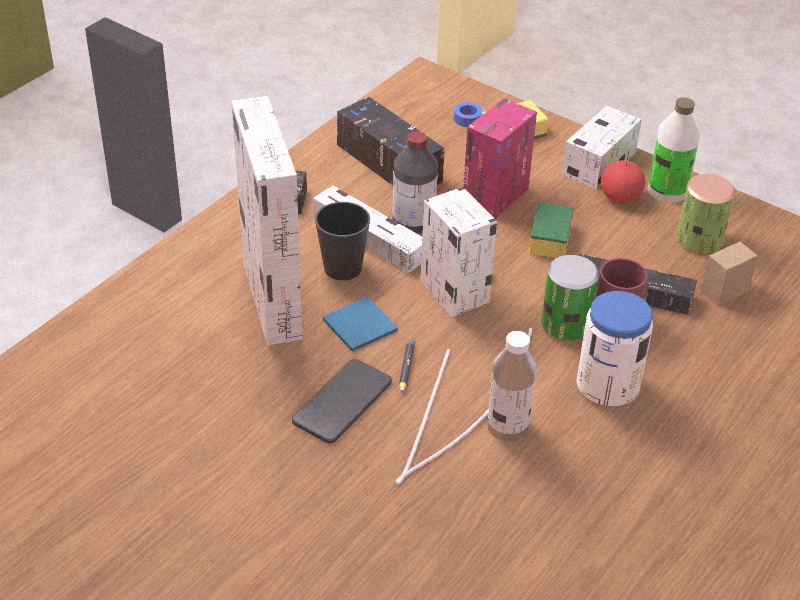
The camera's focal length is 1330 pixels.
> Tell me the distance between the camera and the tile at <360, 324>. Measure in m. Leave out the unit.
1.96
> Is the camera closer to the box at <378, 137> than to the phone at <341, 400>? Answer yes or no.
no
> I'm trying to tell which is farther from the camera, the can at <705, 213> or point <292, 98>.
point <292, 98>
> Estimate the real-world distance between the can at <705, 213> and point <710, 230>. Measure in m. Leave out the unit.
0.03
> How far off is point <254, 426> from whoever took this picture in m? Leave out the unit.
1.82
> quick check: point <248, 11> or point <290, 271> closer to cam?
point <290, 271>
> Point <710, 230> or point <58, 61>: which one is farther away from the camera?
point <58, 61>
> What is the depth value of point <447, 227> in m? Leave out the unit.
1.90
